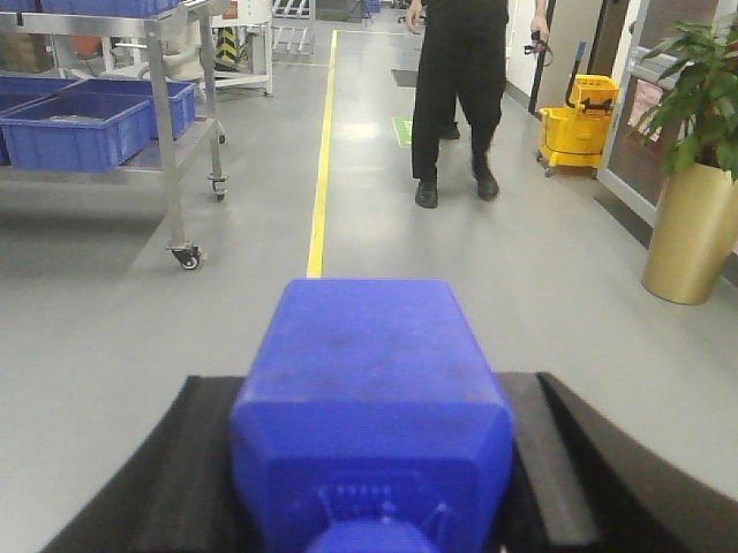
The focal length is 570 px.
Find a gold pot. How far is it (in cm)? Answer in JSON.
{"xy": [691, 230], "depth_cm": 193.6}
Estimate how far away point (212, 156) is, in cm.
258.7
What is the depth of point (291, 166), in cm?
306.5
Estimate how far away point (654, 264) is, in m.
2.076
